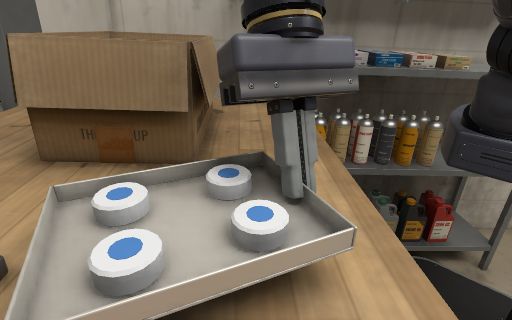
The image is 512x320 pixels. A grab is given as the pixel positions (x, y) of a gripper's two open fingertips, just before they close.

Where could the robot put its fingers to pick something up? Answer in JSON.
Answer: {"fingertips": [[70, 286], [180, 250]]}

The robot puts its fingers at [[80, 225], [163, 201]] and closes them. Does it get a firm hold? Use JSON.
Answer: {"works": true}

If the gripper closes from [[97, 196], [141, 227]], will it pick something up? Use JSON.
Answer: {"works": true}

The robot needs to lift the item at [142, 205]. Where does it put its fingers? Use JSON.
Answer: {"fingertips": [[78, 219], [163, 199]]}

